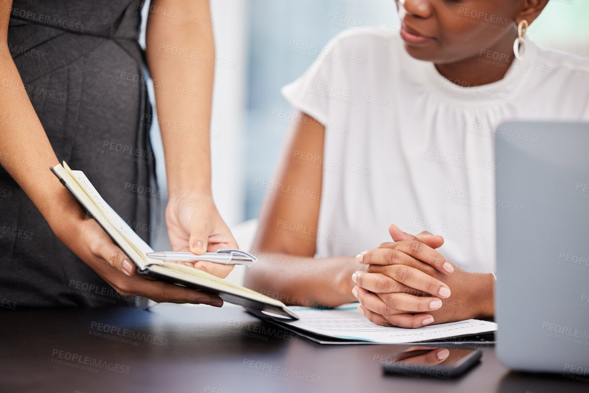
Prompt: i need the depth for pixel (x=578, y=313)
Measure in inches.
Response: 22.3 inches

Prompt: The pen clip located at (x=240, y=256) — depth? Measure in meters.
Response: 0.735 meters

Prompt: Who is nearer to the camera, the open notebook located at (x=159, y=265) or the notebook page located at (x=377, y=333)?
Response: the open notebook

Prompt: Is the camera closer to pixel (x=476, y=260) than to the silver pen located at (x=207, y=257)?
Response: no

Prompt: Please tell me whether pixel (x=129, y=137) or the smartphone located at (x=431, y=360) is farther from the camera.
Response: pixel (x=129, y=137)

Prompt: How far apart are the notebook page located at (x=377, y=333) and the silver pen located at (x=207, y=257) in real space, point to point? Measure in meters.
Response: 0.193 meters

